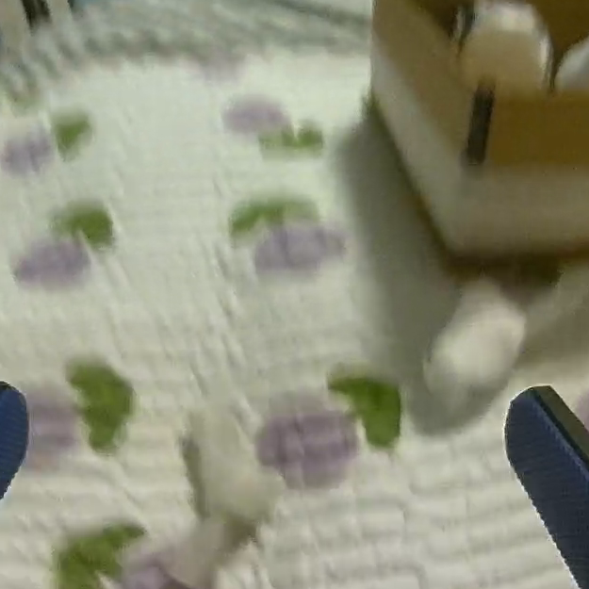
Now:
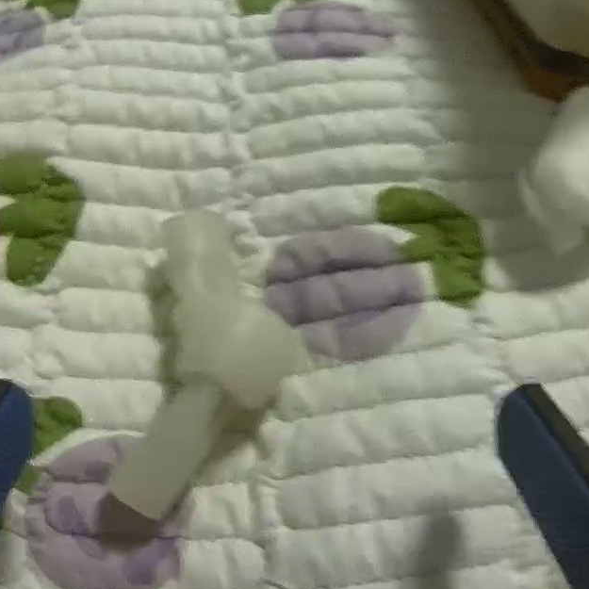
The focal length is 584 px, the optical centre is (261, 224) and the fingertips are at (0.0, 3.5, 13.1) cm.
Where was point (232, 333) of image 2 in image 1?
[237, 476]
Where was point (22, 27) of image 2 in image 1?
[70, 250]
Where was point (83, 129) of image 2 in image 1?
[126, 338]
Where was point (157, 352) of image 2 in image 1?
[191, 492]
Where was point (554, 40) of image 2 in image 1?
[457, 243]
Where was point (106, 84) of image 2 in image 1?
[139, 301]
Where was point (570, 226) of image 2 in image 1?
[458, 391]
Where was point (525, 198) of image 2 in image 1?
[426, 375]
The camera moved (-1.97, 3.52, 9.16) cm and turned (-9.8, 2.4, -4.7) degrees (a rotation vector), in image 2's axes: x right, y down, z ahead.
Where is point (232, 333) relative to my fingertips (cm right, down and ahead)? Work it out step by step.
In image 1: (237, 476)
Lens distortion: too large to triangulate
Estimated depth ≈ 14.4 cm
Right of the camera = (x − centre x) × depth ÷ focal length = (232 − 261) × 14.4 ÷ 584 = -0.7 cm
Down from the camera = (y − centre y) × depth ÷ focal length = (333 − 224) × 14.4 ÷ 584 = 2.7 cm
From the fingertips = (right, down, depth) − fingertips = (-0.7, 2.7, 14.4) − (0.0, 3.5, 13.1) = (-0.7, -0.8, 1.3) cm
Would closing now pinch that exact spot? no
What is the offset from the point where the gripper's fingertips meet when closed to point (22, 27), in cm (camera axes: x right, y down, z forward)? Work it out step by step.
In image 1: (70, 250)
Lens distortion: too large to triangulate
Estimated depth ≈ 21.7 cm
Right of the camera ≈ -9.9 cm
Down from the camera ≈ -8.1 cm
From the fingertips = (right, down, depth) − fingertips = (-9.9, -8.1, 21.7) − (0.0, 3.5, 13.1) = (-9.9, -11.6, 8.6) cm
Would closing now pinch that exact spot? no
